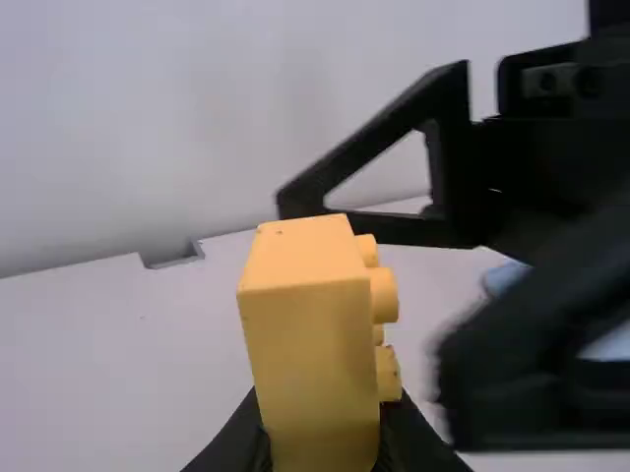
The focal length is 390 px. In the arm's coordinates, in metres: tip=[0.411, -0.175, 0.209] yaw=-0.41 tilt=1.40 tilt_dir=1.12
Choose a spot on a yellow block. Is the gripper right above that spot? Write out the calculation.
Yellow block: at (310, 344)
Going straight down, the gripper lands at: (325, 379)
Gap right in the image ≈ -0.012 m
Gap up in the image ≈ -0.019 m, ignoring height (the point only appears above the landing spot because of the viewpoint)
Image right, in the arm's axes = (cos(yaw), sin(yaw)) = (cos(-0.41), sin(-0.41)) = (0.917, -0.399)
Image up, in the arm's axes = (-sin(yaw), cos(yaw)) = (0.399, 0.917)
Move = gap right × image right + gap up × image up = -0.012 × (0.917, -0.399) + (-0.019) × (0.399, 0.917) = (-0.019, -0.013) m
Goal = tip + move = (0.411, -0.175) + (-0.019, -0.013) = (0.392, -0.188) m
Length of the move = √((-0.019)² + (-0.013)²) = 0.023 m
Lined up (within 0.02 m)? 0.023 ≥ 0.02, so no
